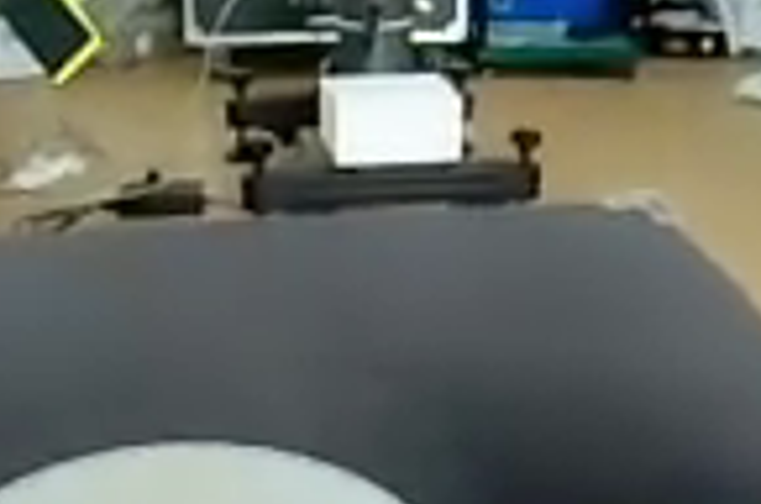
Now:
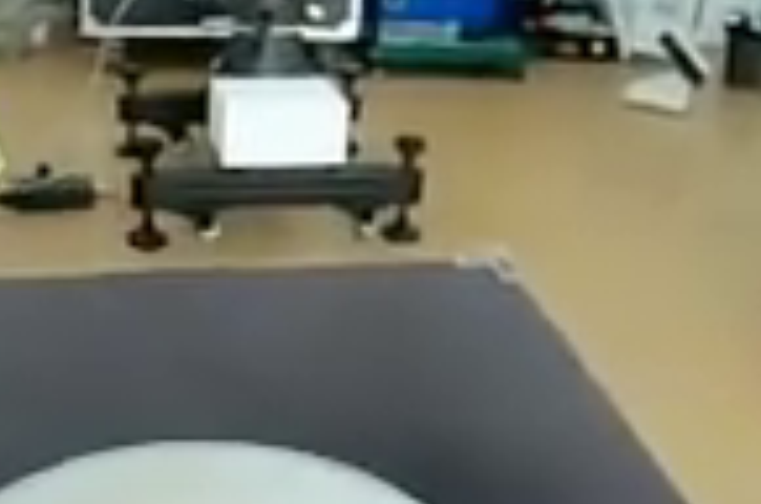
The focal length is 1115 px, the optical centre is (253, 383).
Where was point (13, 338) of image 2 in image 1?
[118, 285]
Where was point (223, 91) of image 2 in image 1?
[333, 91]
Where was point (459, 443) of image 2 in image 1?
[627, 383]
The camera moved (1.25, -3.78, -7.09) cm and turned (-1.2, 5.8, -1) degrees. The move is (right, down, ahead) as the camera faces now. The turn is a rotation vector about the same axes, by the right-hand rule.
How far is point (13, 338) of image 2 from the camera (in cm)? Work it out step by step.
Match in image 1: (118, 285)
Lens distortion: small
Corrected for the turn = (118, 285) rotated by (1.2, -5.8, 1) degrees = (3, 256)
Shift in y = 256 - 338 = -82 px
Pixels from centre = 256 - 383 = -127 px
Depth = (focal length * move down - pixels from centre * move ahead) / shift = (1115 * (-3.78) - (-127) * (-7.09)) / (-82) = (-4214.7 - 900.43) / (-82) = -5115.13 / (-82) = 62.4 cm
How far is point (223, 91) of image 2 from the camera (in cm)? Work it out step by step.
Match in image 1: (333, 91)
Lens distortion: too large to triangulate
Estimated depth ~ 246.3 cm
